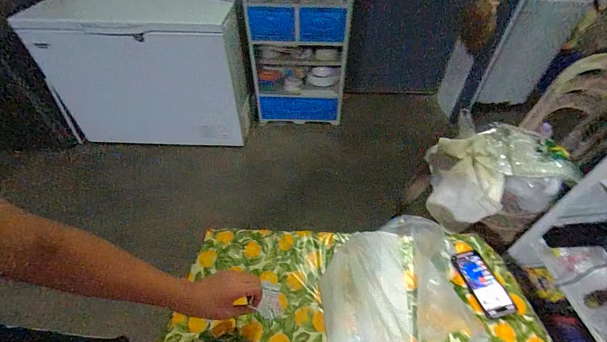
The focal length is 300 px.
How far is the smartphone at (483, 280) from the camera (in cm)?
73.7
